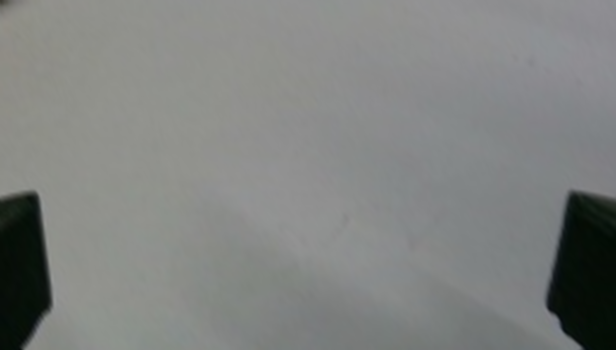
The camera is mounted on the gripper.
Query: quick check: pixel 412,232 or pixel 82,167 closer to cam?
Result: pixel 412,232
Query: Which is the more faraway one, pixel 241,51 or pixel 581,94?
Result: pixel 241,51
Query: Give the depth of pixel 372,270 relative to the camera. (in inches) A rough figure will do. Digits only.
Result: 5
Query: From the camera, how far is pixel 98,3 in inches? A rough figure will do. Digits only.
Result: 8
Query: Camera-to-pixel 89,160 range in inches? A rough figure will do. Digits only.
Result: 6
